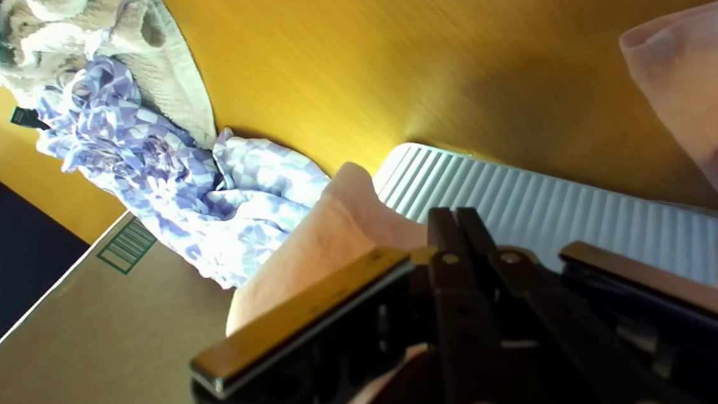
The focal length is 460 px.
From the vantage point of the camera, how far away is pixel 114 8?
275mm

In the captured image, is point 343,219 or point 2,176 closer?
point 343,219

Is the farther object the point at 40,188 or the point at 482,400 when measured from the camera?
the point at 40,188

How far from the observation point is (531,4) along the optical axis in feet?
0.626

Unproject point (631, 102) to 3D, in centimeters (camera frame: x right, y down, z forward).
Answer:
(12.2, -4.4, 20.2)

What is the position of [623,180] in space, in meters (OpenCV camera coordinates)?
(0.135, -0.011, 0.232)

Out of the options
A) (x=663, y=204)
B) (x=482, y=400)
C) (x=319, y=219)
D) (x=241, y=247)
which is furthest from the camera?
(x=241, y=247)

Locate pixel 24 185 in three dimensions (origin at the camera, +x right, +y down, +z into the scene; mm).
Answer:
(-455, -22, 653)

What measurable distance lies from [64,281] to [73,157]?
15.5cm

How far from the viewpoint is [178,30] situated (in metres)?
0.297

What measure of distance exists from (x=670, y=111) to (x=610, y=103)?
0.078 feet

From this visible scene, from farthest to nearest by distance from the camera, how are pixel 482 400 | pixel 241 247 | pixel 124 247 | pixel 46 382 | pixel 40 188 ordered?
pixel 40 188 → pixel 124 247 → pixel 46 382 → pixel 241 247 → pixel 482 400

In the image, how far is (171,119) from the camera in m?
0.362

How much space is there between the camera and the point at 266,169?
1.114 feet

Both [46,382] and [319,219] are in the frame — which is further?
[46,382]

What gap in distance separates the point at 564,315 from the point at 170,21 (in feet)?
0.940

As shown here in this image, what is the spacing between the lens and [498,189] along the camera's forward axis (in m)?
0.237

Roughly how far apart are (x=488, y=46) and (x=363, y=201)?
94mm

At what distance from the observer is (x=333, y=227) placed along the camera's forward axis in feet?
0.613

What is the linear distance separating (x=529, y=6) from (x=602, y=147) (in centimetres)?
8.1

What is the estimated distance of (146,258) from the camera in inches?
19.75

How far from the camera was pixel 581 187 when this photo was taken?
9.09 inches
